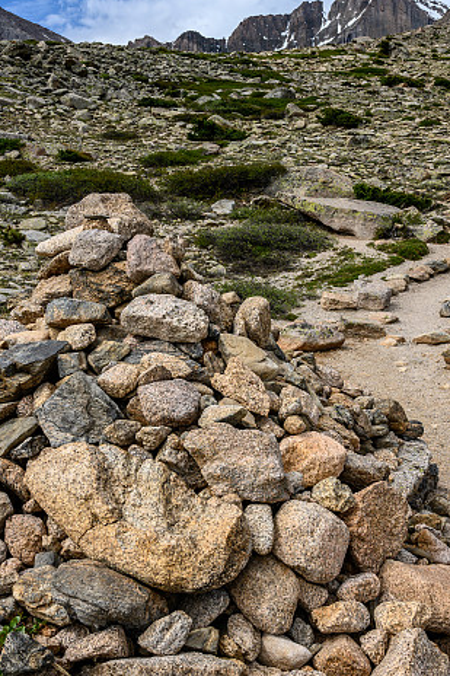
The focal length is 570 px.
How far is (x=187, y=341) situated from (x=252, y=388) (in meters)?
1.02

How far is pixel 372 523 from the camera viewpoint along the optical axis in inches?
229

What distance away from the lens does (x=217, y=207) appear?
26.9 meters

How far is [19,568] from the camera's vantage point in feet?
16.9

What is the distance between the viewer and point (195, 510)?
5207 mm

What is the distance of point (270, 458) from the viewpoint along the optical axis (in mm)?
5626

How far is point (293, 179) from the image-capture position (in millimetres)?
28954

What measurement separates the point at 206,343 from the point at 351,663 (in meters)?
3.88

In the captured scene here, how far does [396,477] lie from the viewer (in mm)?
7762

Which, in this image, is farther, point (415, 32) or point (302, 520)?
point (415, 32)

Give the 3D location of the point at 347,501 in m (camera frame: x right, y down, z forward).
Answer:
(1.23, 1.64, 5.74)

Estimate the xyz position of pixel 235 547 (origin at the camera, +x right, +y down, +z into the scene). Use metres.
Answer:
(0.09, 1.81, 5.01)

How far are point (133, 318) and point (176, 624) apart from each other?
3.46 metres

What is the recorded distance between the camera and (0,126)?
3470 centimetres

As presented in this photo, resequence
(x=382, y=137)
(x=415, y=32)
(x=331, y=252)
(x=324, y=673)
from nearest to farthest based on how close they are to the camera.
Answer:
(x=324, y=673), (x=331, y=252), (x=382, y=137), (x=415, y=32)

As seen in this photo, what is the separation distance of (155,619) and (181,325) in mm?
3220

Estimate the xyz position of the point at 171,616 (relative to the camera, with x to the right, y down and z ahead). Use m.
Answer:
(-0.44, 2.30, 4.79)

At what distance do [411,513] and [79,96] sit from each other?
138 feet

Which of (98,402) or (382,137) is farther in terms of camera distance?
(382,137)

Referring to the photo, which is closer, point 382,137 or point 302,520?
point 302,520

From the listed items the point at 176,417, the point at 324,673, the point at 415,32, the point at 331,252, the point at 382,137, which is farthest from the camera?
the point at 415,32

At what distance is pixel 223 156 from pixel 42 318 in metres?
28.1

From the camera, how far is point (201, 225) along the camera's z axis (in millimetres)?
24966
